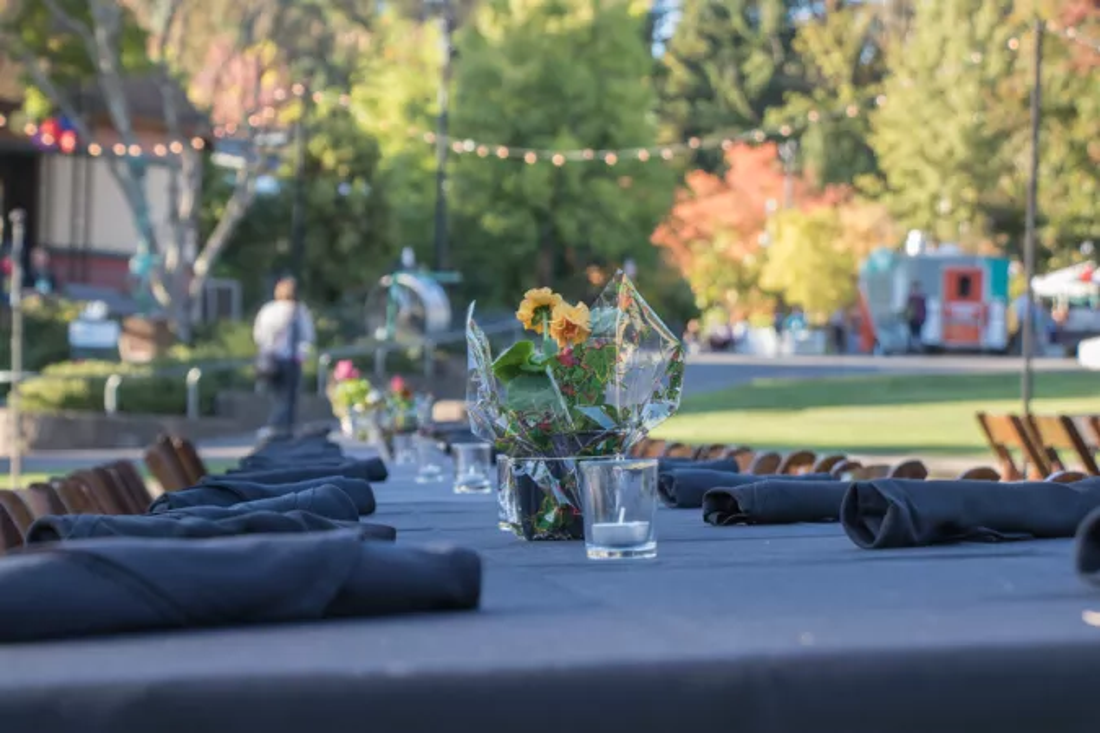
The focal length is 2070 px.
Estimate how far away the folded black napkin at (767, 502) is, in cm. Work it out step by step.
Endpoints: (702, 503), (843, 500)
Actual size ≈ 31.7 cm
Size in the image = √((843 - 702)² + (503 - 500)²) = 141 px
Depth = focal length · actual size / size in the image = 2070 · 31.7 / 141 = 465.4 cm
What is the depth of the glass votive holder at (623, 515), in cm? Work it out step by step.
Endpoints: (618, 458), (618, 558)
Actual size ≈ 18.4 cm
Size in the image = 558 - 458 = 100 px
Depth = focal length · actual size / size in the image = 2070 · 18.4 / 100 = 380.9 cm
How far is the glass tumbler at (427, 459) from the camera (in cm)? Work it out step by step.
Endpoints: (427, 437), (428, 483)
Actual size ≈ 19.1 cm
Size in the image = √((428 - 427)² + (483 - 437)²) = 46 px
Depth = focal length · actual size / size in the image = 2070 · 19.1 / 46 = 859.5 cm
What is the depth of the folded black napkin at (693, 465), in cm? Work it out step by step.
Endpoints: (658, 465), (737, 464)
Actual size ≈ 23.7 cm
Size in the image = √((737 - 658)² + (465 - 464)²) = 79 px
Depth = focal length · actual size / size in the image = 2070 · 23.7 / 79 = 621.0 cm
